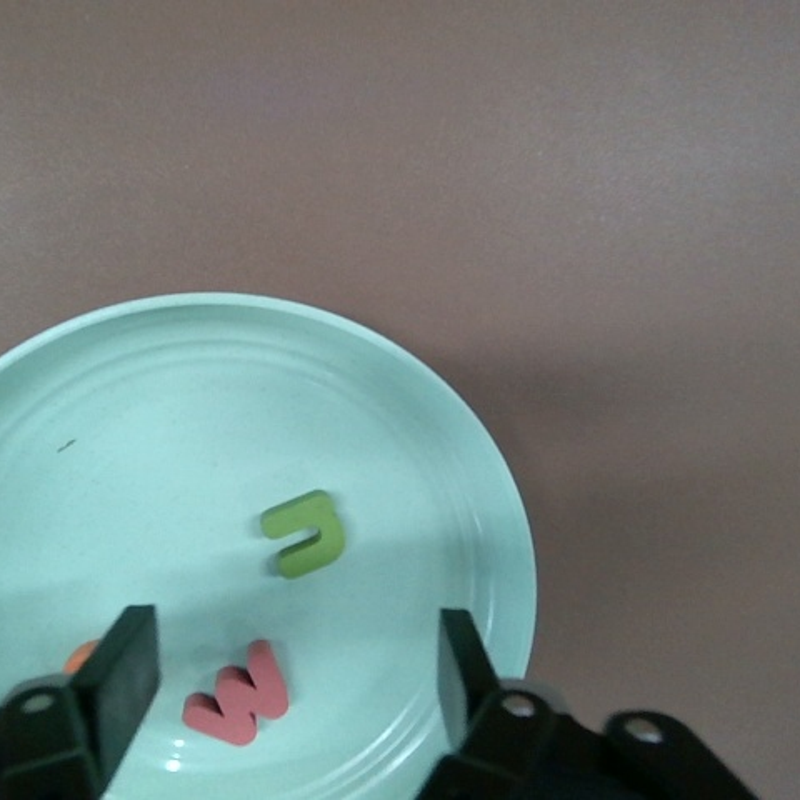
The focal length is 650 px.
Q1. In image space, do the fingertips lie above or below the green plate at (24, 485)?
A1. below

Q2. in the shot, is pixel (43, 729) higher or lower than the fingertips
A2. lower

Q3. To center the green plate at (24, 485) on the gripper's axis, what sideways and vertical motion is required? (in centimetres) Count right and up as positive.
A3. [-8.6, 3.0]

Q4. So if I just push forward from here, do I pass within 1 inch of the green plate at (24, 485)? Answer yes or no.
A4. no

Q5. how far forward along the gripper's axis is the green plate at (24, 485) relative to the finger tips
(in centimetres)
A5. 3.7

